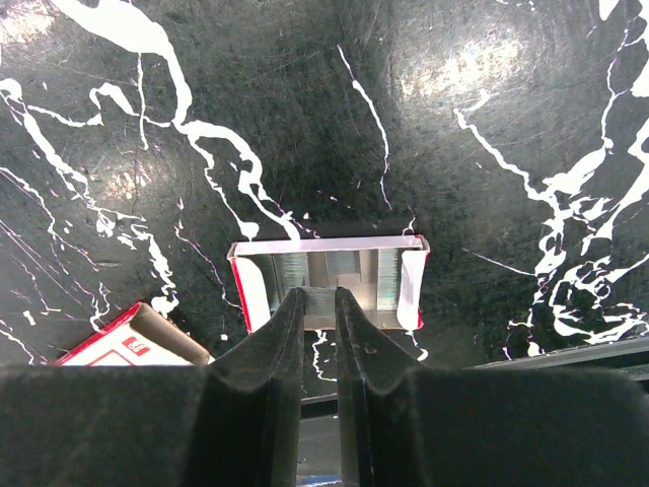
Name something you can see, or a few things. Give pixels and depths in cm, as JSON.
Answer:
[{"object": "open staple tray", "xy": [411, 286], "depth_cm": 14.4}]

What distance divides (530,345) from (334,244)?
0.342ft

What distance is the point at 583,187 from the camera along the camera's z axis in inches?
5.18

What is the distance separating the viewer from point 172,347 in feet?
0.56

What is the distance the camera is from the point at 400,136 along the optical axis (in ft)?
0.41

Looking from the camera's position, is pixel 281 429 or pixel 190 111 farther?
pixel 190 111

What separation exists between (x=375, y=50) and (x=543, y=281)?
0.356 feet

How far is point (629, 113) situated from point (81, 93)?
165 millimetres

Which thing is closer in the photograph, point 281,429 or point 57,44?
point 281,429

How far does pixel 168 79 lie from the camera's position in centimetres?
11.6

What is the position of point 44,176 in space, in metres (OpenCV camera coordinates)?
(-0.097, -0.025, 0.135)

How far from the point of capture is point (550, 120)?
0.12 m

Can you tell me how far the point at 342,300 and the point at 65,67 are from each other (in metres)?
0.11

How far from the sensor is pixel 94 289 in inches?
6.48

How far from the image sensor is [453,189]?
134 mm

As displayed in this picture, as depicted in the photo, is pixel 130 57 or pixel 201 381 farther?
pixel 130 57

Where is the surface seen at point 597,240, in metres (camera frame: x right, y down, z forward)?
(0.099, -0.002, 0.143)

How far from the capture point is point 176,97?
0.12 meters
